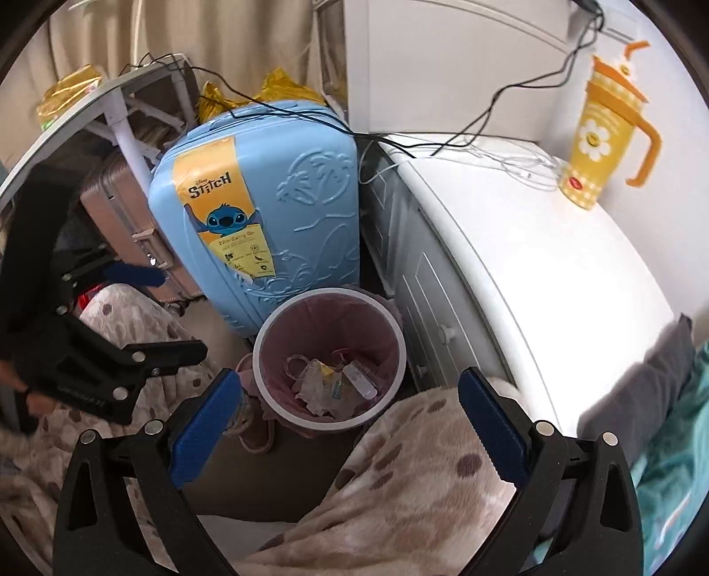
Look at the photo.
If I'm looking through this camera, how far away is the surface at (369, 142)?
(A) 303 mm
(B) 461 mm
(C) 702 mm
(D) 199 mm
B
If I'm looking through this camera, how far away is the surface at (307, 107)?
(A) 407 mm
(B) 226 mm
A
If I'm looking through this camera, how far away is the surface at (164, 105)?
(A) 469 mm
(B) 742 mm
A
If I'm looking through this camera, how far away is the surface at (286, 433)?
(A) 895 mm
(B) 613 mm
B
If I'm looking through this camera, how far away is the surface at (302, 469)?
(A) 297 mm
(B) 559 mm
B
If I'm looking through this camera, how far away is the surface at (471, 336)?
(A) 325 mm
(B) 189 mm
A
